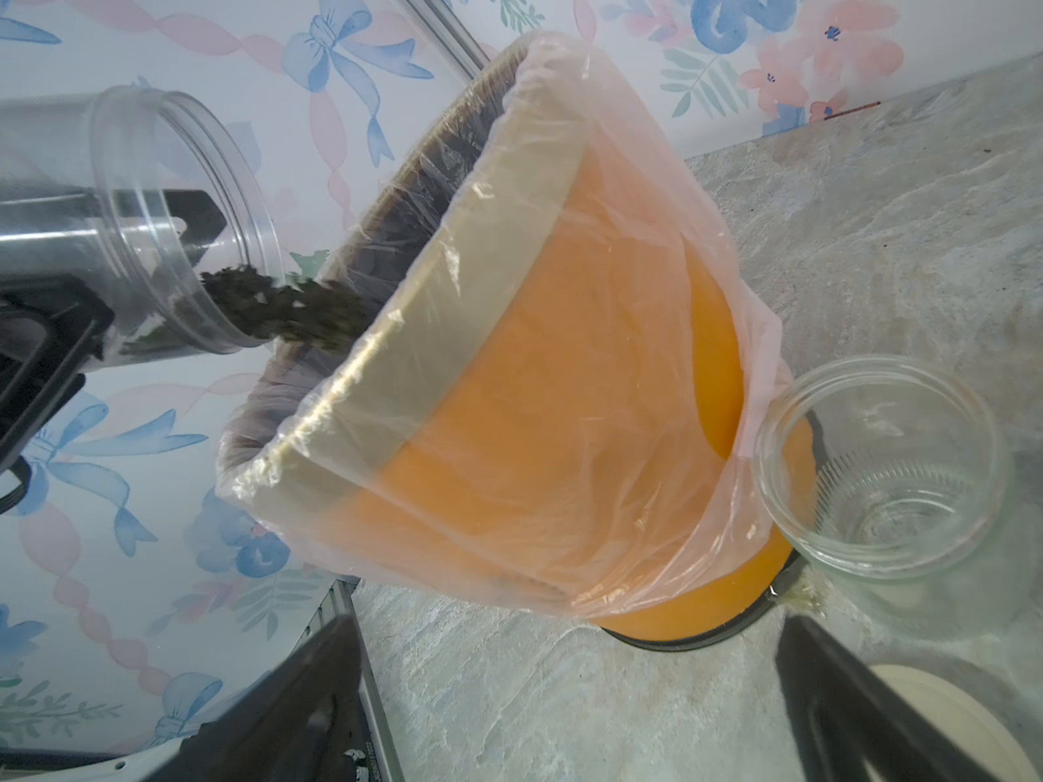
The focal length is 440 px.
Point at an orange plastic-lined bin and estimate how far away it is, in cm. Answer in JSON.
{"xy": [512, 460], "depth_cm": 14.6}
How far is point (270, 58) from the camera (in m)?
0.53
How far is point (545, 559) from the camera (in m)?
0.18
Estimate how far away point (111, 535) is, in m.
0.52
